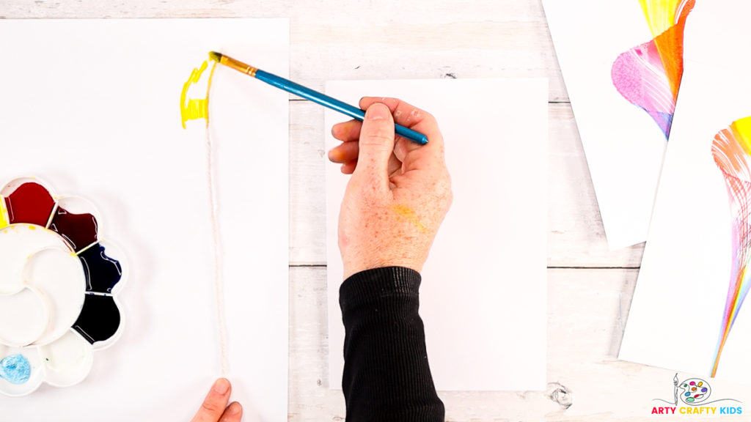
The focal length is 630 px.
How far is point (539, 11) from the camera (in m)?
0.612
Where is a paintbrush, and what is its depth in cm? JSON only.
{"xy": [309, 93], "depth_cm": 54.8}
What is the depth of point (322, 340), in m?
0.602
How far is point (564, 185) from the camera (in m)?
0.607
